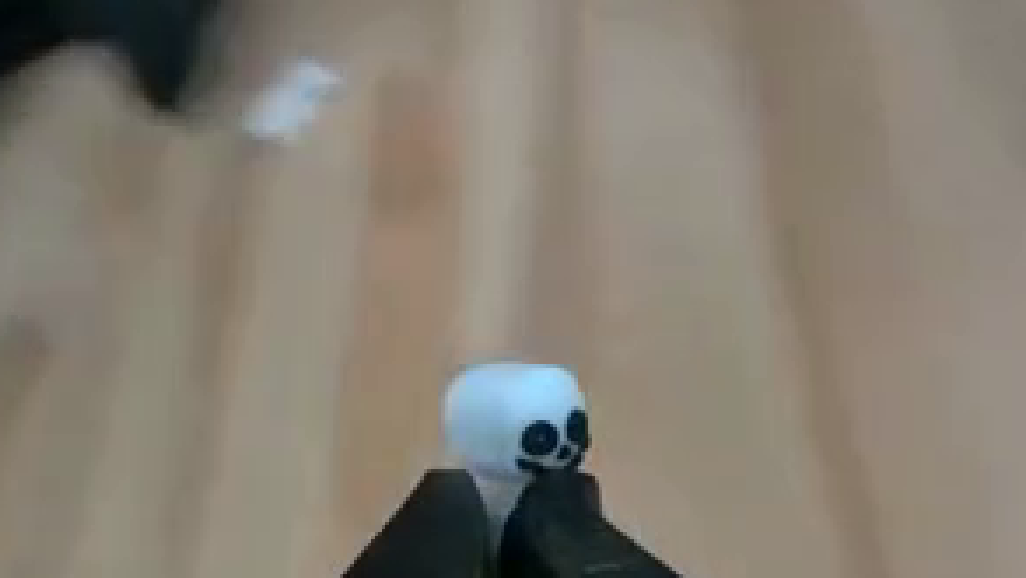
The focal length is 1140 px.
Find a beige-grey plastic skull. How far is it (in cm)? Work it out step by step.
Pixel: (516, 408)
Opposite edges: (446, 420), (586, 420)
Size in the image = 586 − 446 = 140 px
Physical size ≈ 1.4 cm
Depth = focal length × physical size ÷ size in the image = 1140 × 1.4 ÷ 140 = 11.4 cm
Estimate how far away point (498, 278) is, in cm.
35.2
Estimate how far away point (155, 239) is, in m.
0.454
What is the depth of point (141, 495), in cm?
37.2
